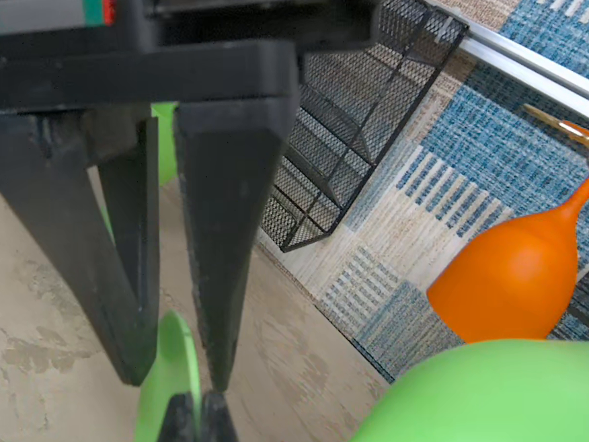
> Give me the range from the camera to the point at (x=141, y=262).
0.133 metres
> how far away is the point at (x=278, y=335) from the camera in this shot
0.577 metres
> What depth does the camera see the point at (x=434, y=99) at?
0.623 metres
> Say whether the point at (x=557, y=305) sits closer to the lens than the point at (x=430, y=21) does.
yes
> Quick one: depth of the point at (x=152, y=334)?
0.134 metres
